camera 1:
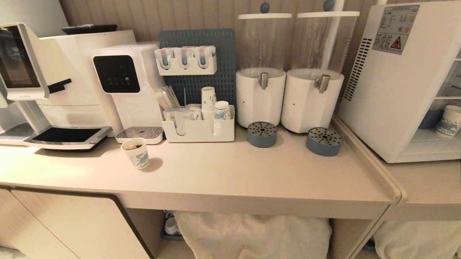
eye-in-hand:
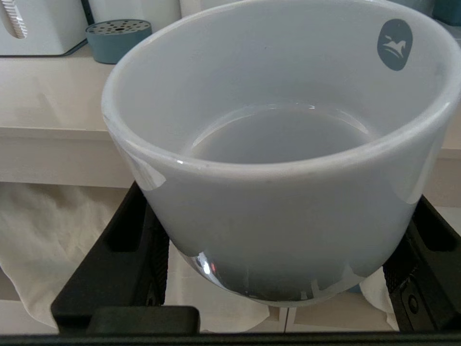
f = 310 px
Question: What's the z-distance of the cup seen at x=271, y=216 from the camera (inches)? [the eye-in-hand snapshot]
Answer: Around 2.2 inches

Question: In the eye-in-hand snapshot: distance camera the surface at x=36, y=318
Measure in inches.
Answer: Around 29.4 inches

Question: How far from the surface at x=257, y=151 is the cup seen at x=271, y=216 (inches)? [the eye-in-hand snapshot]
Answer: Around 2.7 inches

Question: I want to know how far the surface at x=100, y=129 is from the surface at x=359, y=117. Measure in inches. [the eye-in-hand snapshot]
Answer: Around 13.8 inches

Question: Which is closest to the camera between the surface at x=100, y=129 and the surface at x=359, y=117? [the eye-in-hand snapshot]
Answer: The surface at x=359, y=117

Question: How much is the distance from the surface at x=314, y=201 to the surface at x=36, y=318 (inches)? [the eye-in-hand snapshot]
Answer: Around 35.5 inches

